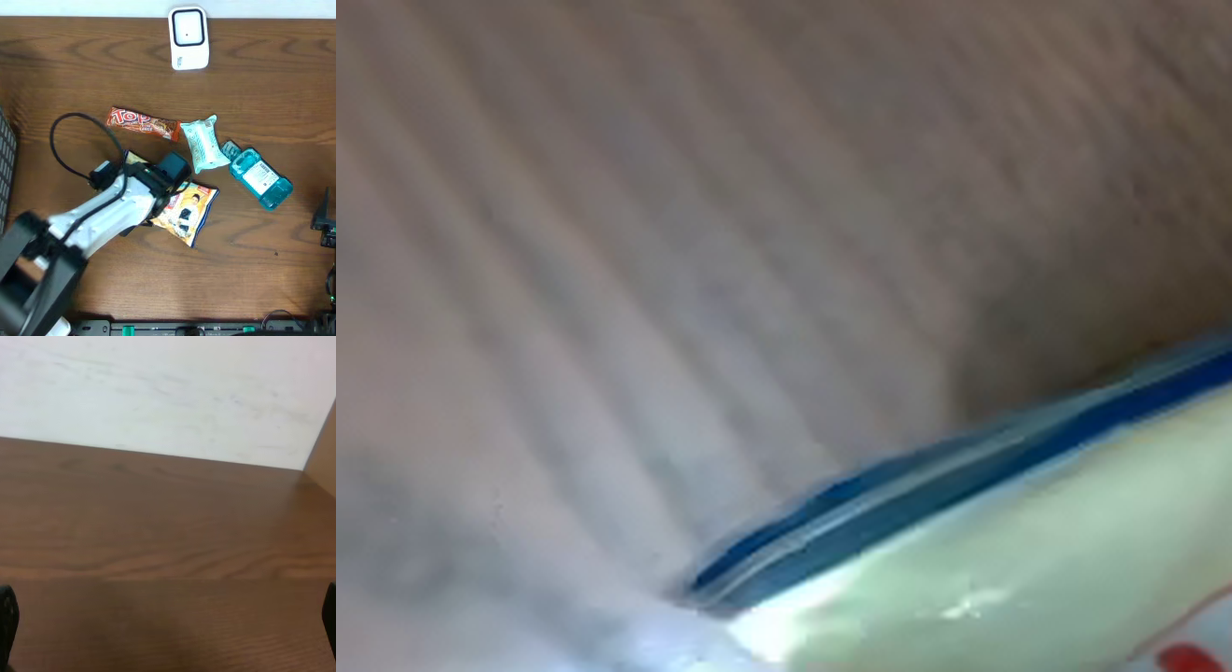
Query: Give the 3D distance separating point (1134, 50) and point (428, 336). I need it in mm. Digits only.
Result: 82
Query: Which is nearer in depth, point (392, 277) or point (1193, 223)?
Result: point (1193, 223)
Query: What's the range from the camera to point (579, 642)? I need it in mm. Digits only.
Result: 125
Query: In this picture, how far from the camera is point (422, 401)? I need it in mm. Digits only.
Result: 130
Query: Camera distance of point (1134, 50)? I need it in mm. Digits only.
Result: 111
